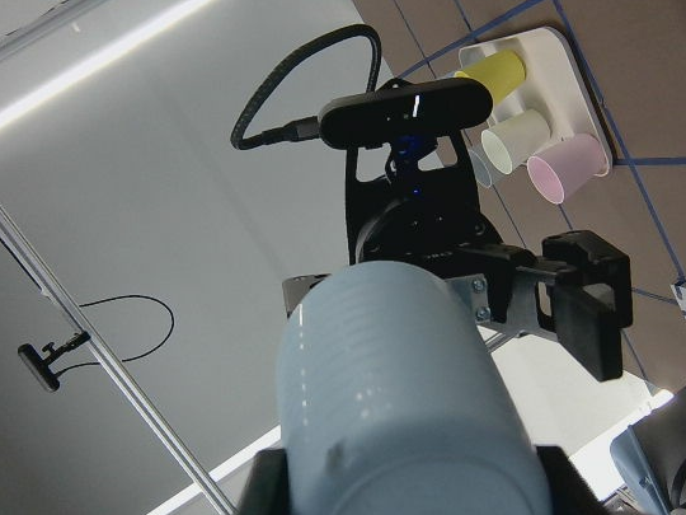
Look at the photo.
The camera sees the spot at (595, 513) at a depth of 11.6 centimetres.
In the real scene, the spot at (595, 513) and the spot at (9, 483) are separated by 231.3 centimetres, point to point.
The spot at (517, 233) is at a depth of 126.4 centimetres.
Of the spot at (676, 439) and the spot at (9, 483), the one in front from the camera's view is the spot at (676, 439).
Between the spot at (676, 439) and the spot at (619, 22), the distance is 47.1 centimetres.
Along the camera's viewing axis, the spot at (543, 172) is 82.4 centimetres out.
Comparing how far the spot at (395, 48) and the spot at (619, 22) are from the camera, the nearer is the spot at (619, 22).
